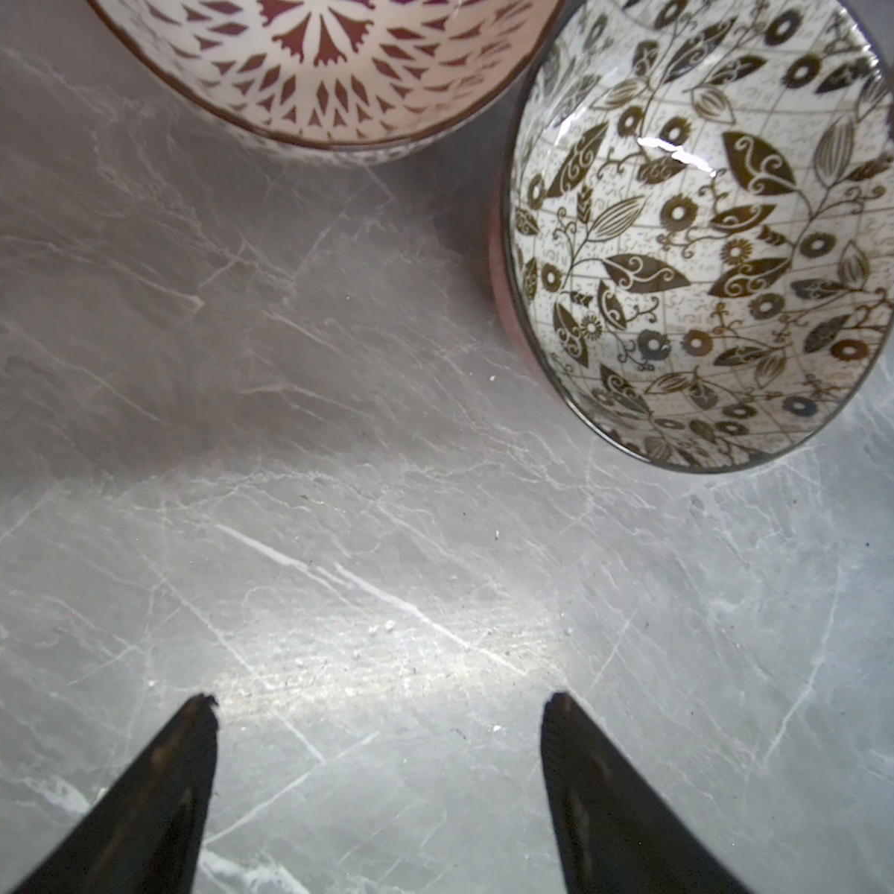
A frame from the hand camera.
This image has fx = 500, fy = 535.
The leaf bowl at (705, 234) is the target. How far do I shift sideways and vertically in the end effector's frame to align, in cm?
10.9 cm to the right, 7.0 cm up
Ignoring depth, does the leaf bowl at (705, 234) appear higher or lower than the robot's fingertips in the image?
higher
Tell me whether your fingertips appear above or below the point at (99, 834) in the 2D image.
above
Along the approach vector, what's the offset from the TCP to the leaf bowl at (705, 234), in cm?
roughly 11.7 cm
